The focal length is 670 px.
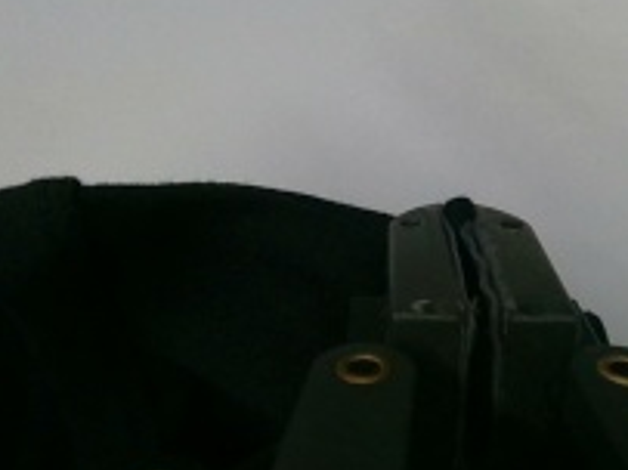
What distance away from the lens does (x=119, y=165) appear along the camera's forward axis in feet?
0.83

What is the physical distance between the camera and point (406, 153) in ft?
0.74

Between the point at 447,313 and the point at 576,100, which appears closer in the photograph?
the point at 447,313

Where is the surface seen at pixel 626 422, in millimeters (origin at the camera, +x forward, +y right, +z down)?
(61, 29, 18)

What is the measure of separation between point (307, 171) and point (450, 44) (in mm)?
73

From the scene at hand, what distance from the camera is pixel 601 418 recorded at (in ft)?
0.20

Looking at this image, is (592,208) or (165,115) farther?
(165,115)

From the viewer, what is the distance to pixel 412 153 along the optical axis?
226mm

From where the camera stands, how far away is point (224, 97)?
10.09 inches

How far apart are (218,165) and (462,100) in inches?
3.51

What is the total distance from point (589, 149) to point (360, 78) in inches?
3.39

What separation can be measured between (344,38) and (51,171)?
0.394ft

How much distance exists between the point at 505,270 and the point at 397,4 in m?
0.20

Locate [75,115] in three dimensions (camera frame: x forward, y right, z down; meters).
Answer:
(0.269, -0.091, -0.046)

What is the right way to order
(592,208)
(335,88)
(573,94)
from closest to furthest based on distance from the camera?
(592,208), (573,94), (335,88)

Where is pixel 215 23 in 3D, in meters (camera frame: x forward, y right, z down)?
(0.277, -0.040, -0.087)

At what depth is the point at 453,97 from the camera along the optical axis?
233 millimetres

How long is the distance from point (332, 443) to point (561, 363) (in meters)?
0.03

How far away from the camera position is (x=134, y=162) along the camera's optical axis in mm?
251

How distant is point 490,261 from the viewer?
0.09 m

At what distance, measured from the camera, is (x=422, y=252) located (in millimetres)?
93

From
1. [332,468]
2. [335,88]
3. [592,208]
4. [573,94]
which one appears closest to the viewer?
[332,468]

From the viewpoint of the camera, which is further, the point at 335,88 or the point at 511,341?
the point at 335,88
